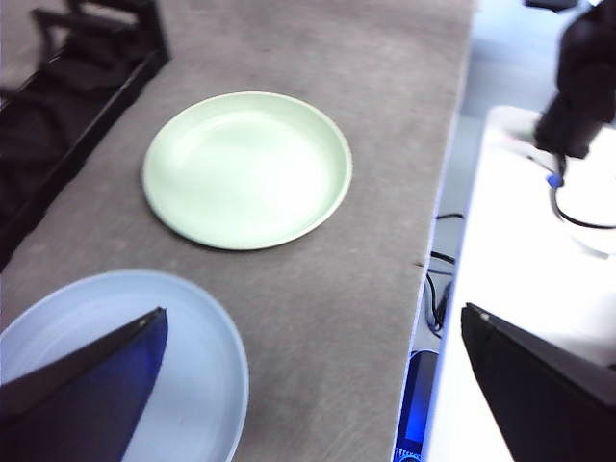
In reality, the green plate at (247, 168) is 8.1 inches wide.
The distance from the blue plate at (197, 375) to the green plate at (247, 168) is 8.4 inches.
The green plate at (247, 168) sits 17.9 inches from the camera.
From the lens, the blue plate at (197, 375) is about 13.3 inches away.
